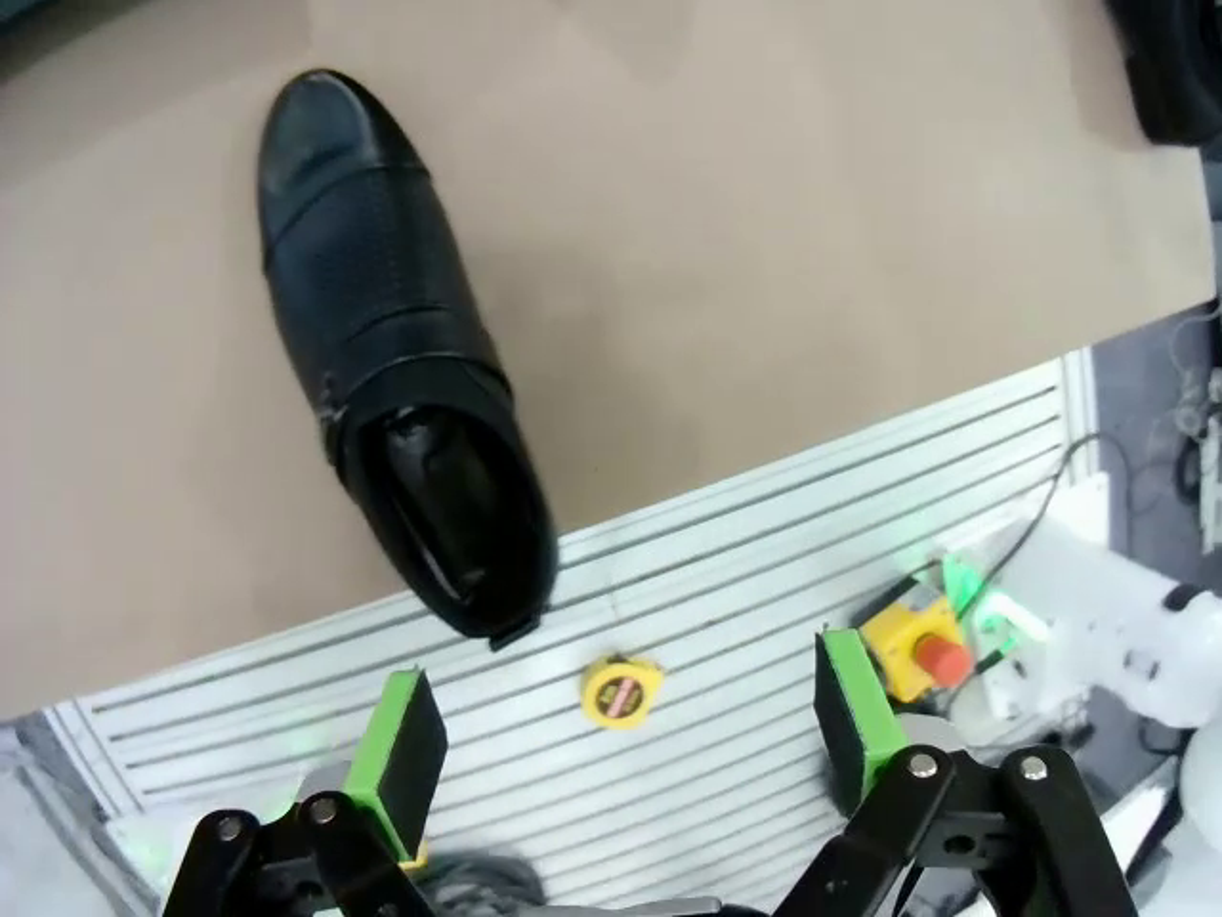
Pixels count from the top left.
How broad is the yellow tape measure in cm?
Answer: 6.1 centimeters
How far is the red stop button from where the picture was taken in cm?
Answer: 52.5 centimeters
